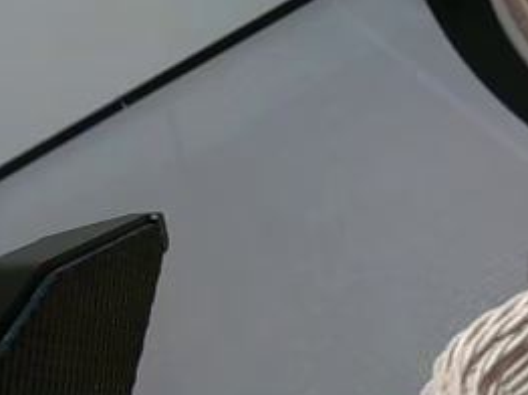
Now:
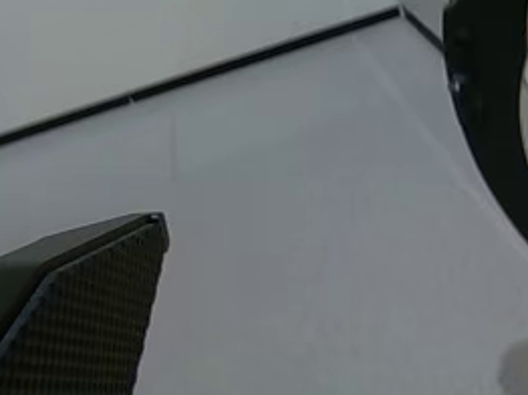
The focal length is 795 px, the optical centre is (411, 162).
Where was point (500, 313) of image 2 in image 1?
[522, 222]
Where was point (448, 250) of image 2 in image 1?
[460, 175]
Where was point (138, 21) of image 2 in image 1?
[113, 25]
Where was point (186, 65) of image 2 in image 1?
[170, 59]
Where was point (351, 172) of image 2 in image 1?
[351, 123]
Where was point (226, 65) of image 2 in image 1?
[210, 51]
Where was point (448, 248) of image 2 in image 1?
[459, 173]
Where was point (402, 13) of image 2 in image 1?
out of view
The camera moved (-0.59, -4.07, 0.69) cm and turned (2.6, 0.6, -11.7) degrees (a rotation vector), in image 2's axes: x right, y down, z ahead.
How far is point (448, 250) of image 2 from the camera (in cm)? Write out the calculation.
Same point in image 1: (460, 175)
Lens distortion: small
Without the rotation = (460, 175) rotated by (-2.6, -0.6, 11.7) degrees = (444, 220)
Disparity in y = 220 - 250 = -30 px
Pixels from centre = 220 - 162 = 58 px
Depth = (focal length * move down - pixels from centre * move ahead) / disparity = (795 * (-4.07) - 58 * 0.69) / (-30) = (-3235.65 - 40.02) / (-30) = -3275.67 / (-30) = 109.2 cm
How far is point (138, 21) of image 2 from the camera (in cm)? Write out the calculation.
Same point in image 1: (113, 25)
Lens distortion: small
Without the rotation = (113, 25) rotated by (-2.6, -0.6, 11.7) degrees = (136, 3)
Disparity in y = 3 - 21 = -18 px
Pixels from centre = 3 - 162 = -159 px
Depth = (focal length * move down - pixels from centre * move ahead) / disparity = (795 * (-4.07) - (-159) * 0.69) / (-18) = (-3235.65 - (-109.71)) / (-18) = -3125.94 / (-18) = 173.7 cm
